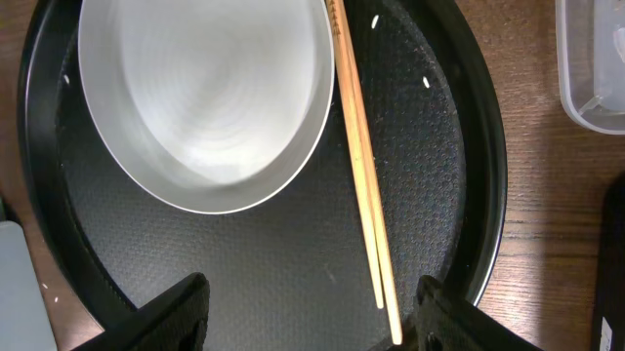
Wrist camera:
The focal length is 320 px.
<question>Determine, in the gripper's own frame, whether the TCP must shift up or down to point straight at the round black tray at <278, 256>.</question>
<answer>Down</answer>
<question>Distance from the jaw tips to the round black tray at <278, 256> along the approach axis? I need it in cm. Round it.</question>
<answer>11 centimeters</answer>
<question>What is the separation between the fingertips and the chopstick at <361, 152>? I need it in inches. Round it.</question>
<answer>4 inches</answer>
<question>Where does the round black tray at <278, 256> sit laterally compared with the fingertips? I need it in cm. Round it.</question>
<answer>Left 2 centimeters</answer>
